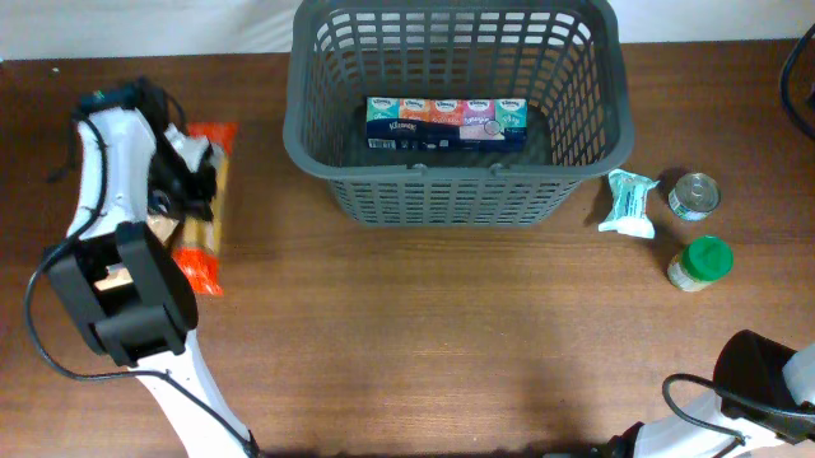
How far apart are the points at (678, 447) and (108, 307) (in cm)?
58.2
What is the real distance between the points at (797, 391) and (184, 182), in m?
0.698
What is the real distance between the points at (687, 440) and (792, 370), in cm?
18.2
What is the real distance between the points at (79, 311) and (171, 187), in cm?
27.1
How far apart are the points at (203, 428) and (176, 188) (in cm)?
31.3
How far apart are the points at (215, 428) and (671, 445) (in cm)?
48.7
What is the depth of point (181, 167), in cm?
75.4
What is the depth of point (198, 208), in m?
0.800
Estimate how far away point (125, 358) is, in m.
0.553
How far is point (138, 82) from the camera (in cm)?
65.8
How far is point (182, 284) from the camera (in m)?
0.571
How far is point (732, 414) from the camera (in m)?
0.508
